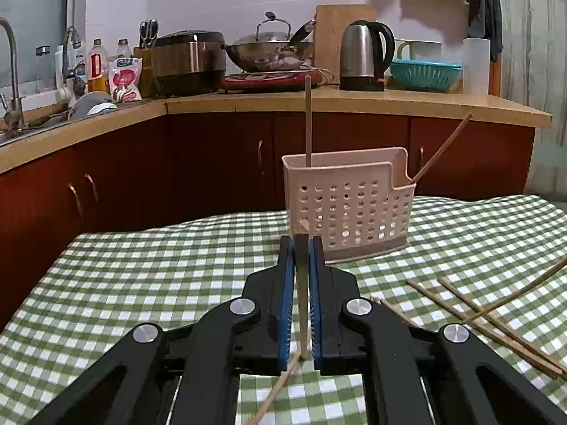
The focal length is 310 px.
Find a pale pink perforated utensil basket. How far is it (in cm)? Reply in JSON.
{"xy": [353, 198], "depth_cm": 39.8}
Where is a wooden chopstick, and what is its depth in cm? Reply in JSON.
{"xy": [252, 423], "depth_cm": 19.3}
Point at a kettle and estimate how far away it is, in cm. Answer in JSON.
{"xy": [364, 59], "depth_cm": 91.1}
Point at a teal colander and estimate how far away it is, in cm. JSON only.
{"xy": [417, 75], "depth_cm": 96.2}
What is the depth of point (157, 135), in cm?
86.8
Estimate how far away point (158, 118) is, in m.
0.87
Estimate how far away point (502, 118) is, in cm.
66.0
